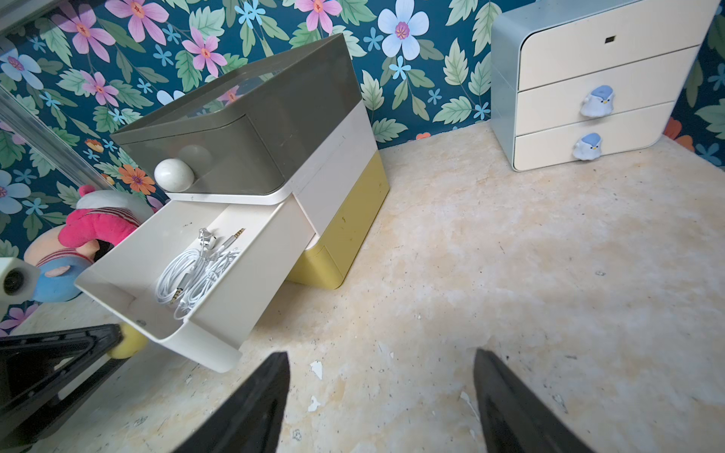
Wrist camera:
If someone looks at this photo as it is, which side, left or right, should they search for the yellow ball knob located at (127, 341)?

left

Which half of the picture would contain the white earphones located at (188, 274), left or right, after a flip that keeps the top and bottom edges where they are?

right

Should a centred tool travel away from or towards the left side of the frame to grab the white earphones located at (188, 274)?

towards

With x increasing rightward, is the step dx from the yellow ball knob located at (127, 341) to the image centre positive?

yes

